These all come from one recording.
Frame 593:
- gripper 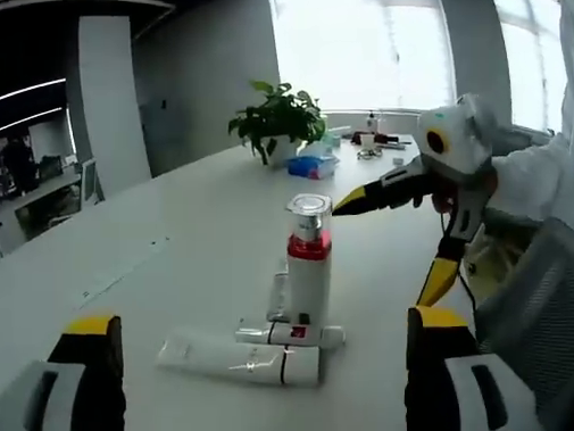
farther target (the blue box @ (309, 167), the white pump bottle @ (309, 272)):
The blue box
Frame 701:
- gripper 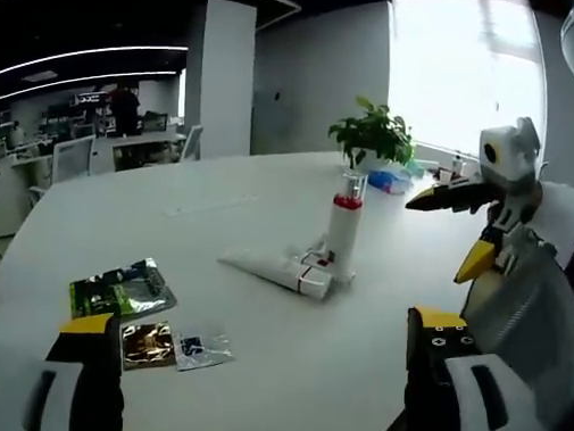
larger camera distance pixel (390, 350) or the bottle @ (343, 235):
The bottle @ (343, 235)
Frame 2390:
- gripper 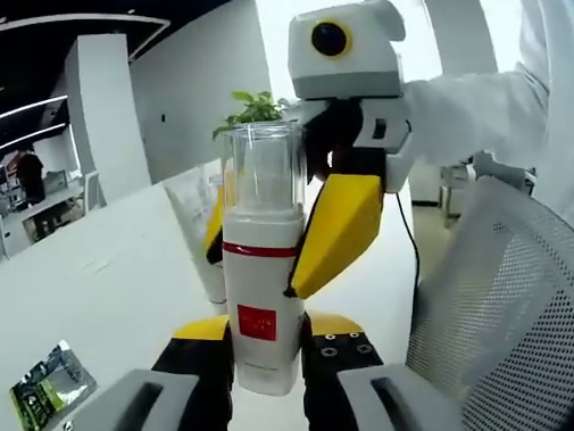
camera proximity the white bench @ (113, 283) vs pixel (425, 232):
The white bench @ (113, 283)
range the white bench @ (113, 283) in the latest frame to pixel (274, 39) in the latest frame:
269.9 centimeters
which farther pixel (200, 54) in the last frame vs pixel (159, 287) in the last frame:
Pixel (200, 54) in the last frame
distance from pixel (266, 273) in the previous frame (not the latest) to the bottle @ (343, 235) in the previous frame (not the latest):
12.9 centimeters
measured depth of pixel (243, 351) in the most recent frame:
8.8 centimeters
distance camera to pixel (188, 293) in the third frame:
33.8 centimeters
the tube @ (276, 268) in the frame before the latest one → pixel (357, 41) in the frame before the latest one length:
305.3 centimeters
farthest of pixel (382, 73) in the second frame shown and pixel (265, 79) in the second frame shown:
Pixel (265, 79) in the second frame shown
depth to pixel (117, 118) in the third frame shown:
222.6 centimeters
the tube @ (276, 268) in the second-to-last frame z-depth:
35.4 centimeters
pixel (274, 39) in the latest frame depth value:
211.0 centimeters
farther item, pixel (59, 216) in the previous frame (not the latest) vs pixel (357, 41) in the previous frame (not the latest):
Pixel (357, 41) in the previous frame (not the latest)
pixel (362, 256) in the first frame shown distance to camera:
40.1 centimeters
